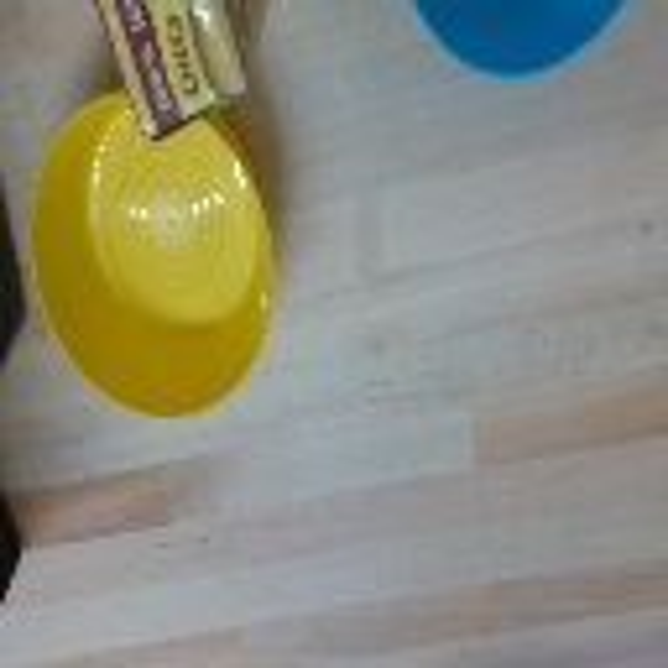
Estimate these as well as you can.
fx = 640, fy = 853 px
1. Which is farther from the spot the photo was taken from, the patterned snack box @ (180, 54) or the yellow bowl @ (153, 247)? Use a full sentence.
When the patterned snack box @ (180, 54) and the yellow bowl @ (153, 247) are compared by camera distance, the farther is the yellow bowl.
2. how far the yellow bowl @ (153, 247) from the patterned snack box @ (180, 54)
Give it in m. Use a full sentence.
The vector from the yellow bowl @ (153, 247) to the patterned snack box @ (180, 54) has a length of 0.156 metres.
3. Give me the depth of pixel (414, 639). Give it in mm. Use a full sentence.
The camera is separated from pixel (414, 639) by 462 millimetres.
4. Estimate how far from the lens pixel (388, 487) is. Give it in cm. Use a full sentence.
From where the picture was taken, pixel (388, 487) is about 41.5 centimetres away.
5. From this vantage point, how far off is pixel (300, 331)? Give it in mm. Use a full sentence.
The camera is separated from pixel (300, 331) by 376 millimetres.
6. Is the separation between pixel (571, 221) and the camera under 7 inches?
no
